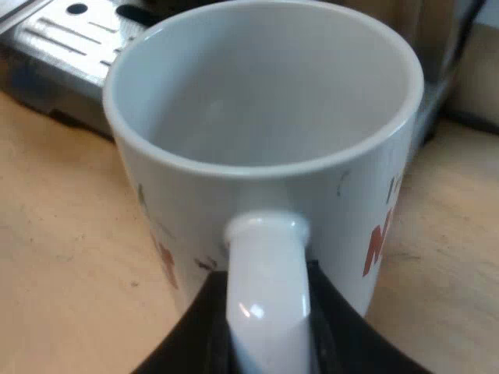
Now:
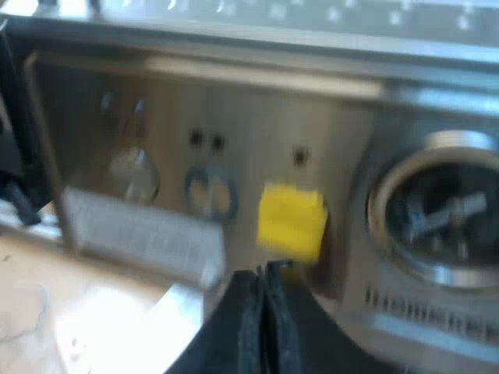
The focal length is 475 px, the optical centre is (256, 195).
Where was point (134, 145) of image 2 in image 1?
out of view
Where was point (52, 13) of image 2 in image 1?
out of view
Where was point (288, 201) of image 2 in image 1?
out of view
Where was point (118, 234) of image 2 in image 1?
out of view
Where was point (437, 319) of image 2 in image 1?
out of view
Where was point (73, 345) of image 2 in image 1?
out of view
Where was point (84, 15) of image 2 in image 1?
out of view
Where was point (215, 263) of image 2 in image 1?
out of view
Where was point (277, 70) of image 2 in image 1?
out of view
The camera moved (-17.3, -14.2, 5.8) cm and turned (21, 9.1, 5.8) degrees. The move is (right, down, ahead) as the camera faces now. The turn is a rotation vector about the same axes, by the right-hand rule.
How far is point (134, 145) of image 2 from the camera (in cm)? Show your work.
In image 1: out of view, so can't triangulate
Estimated depth ≈ 15.7 cm
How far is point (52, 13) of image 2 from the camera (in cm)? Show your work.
In image 1: out of view, so can't triangulate
Estimated depth ≈ 15.9 cm
